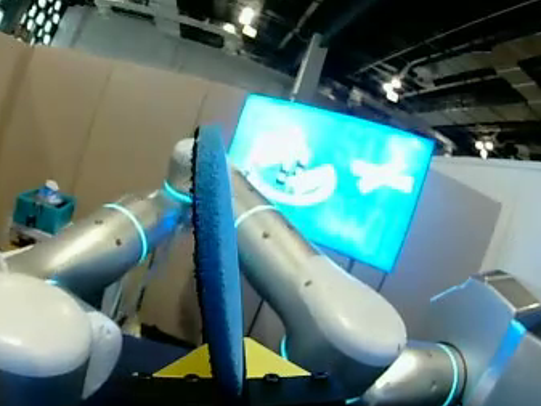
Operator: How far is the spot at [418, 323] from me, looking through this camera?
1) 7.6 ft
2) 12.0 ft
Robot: 1
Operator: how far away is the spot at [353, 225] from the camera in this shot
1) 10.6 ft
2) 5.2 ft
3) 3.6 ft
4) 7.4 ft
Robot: 2
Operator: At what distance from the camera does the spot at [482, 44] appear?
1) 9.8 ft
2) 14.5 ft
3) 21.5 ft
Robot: 2
